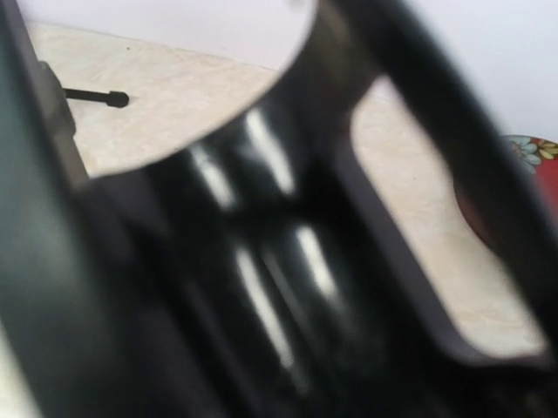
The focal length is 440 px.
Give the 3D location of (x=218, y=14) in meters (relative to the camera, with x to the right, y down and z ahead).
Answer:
(-0.060, -0.207, 0.448)

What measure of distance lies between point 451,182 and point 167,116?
0.869 feet

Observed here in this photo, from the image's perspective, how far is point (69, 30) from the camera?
56.4 centimetres

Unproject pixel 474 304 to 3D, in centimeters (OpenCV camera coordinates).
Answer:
(13.2, 6.3, 27.6)

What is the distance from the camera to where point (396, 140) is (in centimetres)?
38.7

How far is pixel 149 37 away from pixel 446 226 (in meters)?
0.41

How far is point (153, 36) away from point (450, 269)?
428 millimetres

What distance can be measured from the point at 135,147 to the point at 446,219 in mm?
270

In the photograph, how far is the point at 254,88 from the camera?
444 mm

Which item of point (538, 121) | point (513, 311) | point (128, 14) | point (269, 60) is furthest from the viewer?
point (128, 14)

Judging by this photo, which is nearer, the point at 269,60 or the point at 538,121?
the point at 538,121

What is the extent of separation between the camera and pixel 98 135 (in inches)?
15.75

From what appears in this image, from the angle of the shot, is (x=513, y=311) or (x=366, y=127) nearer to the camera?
(x=513, y=311)

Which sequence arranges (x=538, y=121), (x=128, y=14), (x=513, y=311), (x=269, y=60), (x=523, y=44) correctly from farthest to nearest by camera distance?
1. (x=128, y=14)
2. (x=269, y=60)
3. (x=538, y=121)
4. (x=523, y=44)
5. (x=513, y=311)

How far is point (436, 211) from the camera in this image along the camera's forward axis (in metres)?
0.33

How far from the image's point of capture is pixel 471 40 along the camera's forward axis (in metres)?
0.35

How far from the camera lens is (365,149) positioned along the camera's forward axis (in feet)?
1.25

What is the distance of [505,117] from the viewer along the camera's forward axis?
37.9 cm

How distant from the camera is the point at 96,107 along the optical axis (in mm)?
432

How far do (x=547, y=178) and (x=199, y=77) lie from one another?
35.4 centimetres

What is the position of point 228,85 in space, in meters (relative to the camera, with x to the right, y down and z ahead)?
(-0.047, -0.128, 0.450)

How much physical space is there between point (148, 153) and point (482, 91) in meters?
0.30

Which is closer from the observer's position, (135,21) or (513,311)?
(513,311)
